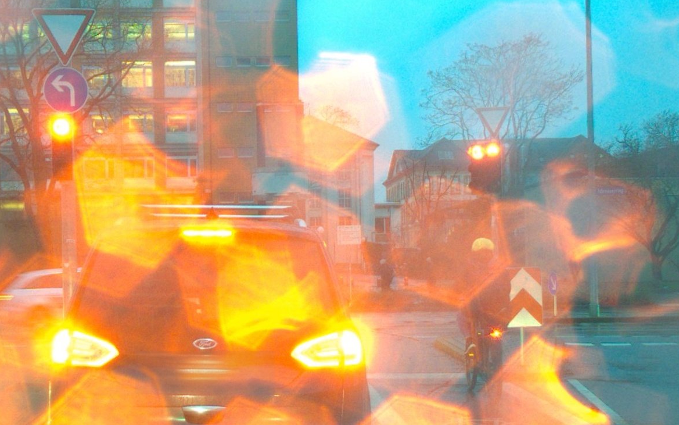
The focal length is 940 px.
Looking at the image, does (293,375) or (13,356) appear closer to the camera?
(293,375)

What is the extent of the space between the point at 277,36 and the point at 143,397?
351 inches

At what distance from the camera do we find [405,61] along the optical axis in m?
15.8

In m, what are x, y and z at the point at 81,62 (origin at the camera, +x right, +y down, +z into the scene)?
(-3.45, -1.92, 12.46)

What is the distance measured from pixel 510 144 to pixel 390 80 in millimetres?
3788

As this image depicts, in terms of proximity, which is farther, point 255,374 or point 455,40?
point 455,40

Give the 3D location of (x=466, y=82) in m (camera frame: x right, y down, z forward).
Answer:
(1.68, -1.65, 12.76)

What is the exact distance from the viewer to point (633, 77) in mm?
12363

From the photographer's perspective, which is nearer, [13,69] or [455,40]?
[13,69]

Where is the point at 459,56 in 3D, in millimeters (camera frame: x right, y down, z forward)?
(1592, -1971, 12733)

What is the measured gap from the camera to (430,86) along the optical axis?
15.8 meters

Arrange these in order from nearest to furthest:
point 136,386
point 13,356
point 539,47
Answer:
1. point 136,386
2. point 13,356
3. point 539,47

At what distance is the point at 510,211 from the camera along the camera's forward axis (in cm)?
1269

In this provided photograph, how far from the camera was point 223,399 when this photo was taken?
15.1 ft

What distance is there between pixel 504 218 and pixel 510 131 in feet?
3.61

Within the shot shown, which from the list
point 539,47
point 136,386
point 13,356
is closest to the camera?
point 136,386

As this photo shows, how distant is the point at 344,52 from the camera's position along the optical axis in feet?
52.1

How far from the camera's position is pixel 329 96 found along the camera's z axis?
1601 centimetres

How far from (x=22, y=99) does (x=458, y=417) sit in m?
7.06

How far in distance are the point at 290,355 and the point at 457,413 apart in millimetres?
8288

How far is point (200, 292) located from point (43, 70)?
8556mm

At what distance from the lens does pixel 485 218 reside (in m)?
12.7

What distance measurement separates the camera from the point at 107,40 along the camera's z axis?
12488 mm
